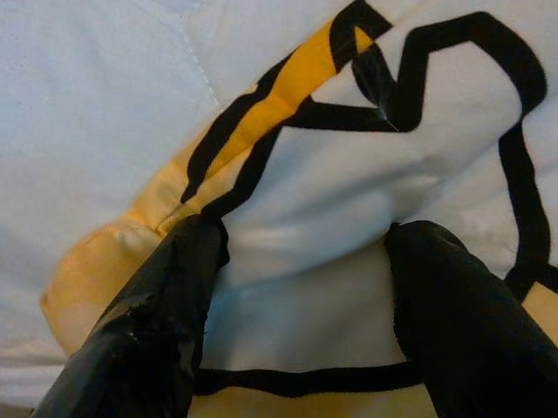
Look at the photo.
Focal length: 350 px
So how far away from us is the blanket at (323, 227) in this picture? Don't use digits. nine centimetres
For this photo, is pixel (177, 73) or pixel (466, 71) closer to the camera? pixel (466, 71)
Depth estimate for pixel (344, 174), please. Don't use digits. eight centimetres
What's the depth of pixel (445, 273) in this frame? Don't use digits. seven centimetres
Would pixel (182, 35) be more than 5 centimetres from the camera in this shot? yes
